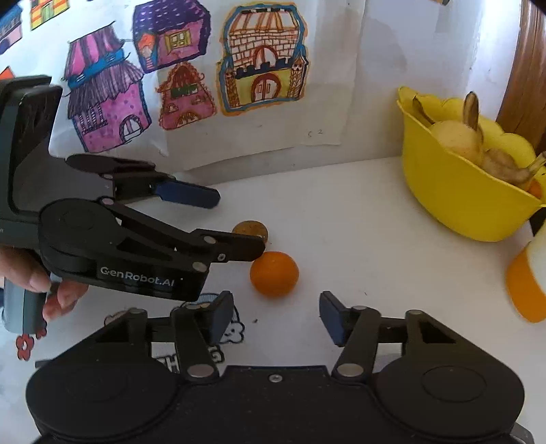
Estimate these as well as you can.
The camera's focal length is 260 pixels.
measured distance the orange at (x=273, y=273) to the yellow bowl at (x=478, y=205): 18.3 centimeters
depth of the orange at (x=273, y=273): 16.9 centimeters
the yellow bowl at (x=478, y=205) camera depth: 16.8 centimeters
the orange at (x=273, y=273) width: 3.2 centimeters
